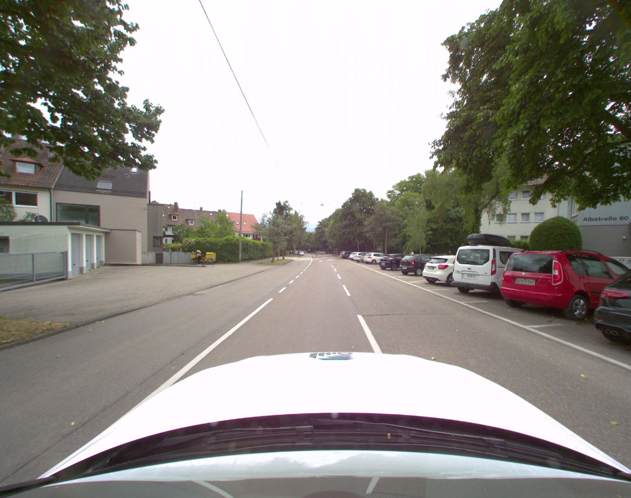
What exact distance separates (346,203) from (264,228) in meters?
28.6

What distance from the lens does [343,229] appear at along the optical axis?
58620mm

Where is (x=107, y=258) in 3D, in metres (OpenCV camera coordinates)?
(-15.02, 0.71, 19.93)

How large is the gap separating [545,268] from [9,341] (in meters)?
10.8

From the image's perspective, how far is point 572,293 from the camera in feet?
18.9

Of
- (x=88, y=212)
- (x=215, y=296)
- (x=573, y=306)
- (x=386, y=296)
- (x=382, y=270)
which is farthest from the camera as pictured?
(x=88, y=212)

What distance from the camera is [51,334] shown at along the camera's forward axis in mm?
5189

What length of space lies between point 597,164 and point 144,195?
35.7 metres

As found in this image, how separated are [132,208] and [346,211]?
122ft

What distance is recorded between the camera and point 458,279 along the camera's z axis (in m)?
9.56

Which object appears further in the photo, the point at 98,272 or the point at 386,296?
the point at 98,272

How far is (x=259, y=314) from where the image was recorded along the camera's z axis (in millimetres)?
6636

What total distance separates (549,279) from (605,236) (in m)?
18.3

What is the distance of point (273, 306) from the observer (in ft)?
24.6

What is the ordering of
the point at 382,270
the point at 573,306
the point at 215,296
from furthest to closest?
the point at 382,270
the point at 215,296
the point at 573,306

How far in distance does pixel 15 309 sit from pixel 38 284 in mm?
5238

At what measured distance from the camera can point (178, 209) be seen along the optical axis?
6587 centimetres

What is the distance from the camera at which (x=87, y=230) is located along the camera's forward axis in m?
15.8

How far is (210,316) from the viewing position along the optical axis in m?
6.58

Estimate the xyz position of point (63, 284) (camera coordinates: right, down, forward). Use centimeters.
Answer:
(-1002, 140, 1104)

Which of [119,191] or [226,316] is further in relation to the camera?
[119,191]

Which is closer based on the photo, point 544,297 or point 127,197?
point 544,297

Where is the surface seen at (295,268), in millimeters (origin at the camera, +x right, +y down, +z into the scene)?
(-1856, 1849, 25777)
